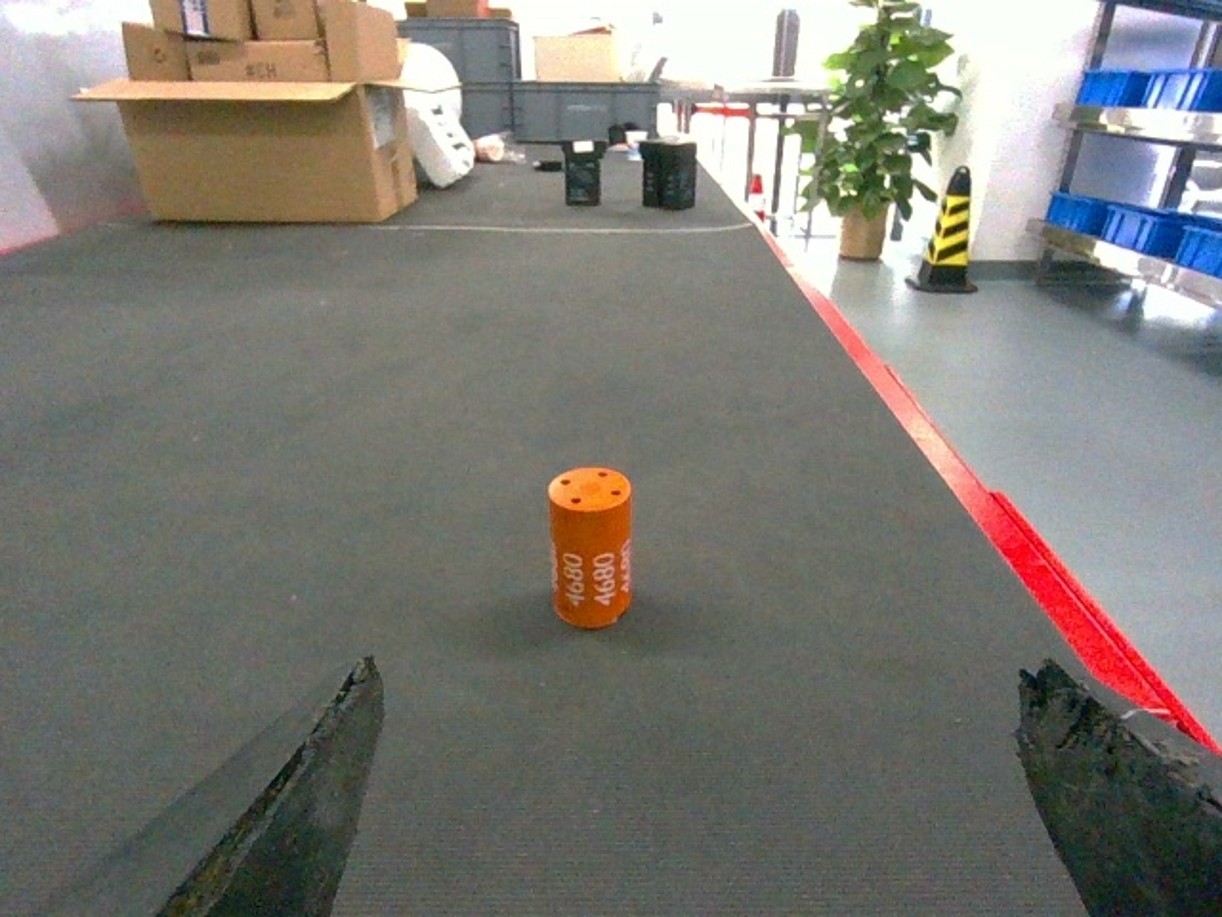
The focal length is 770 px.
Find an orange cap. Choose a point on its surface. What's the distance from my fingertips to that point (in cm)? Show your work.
Where the fingertips would meet: at (690, 648), depth ≈ 10.1 cm
Orange cap: at (589, 547), depth ≈ 40.2 cm
Ahead = object depth - fingertip depth = 40.2 - 10.1 = 30.1 cm
Right of the fingertips ≈ -2.7 cm
Down from the fingertips ≈ 1.5 cm
Distance = sqrt(ahead^2 + right^2 + down^2) = sqrt(30.1^2 + (-2.7)^2 + 1.5^2) = 30.3 cm
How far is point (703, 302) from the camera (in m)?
1.01
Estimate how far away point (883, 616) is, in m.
0.44
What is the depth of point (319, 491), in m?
0.57
